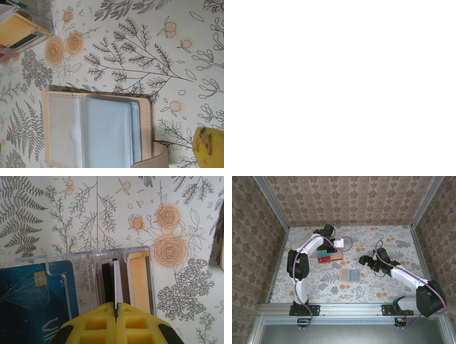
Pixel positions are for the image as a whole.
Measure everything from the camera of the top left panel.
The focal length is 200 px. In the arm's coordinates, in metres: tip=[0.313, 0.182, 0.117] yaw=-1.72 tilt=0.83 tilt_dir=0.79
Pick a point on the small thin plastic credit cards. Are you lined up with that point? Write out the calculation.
Small thin plastic credit cards: at (12, 29)
Where the gripper would land, going straight down: (173, 104)
Gap right in the image ≈ -0.191 m
Gap up in the image ≈ 0.085 m
Image right, in the arm's axes = (cos(yaw), sin(yaw)) = (cos(-1.72), sin(-1.72)) = (-0.149, -0.989)
Image up, in the arm's axes = (-sin(yaw), cos(yaw)) = (0.989, -0.149)
Move = gap right × image right + gap up × image up = -0.191 × (-0.149, -0.989) + 0.085 × (0.989, -0.149) = (0.113, 0.176) m
Goal = tip + move = (0.313, 0.182) + (0.113, 0.176) = (0.426, 0.358) m
Distance to move = √(0.113² + 0.176²) = 0.209 m
Lined up (within 0.02 m)? 0.209 ≥ 0.02, so no
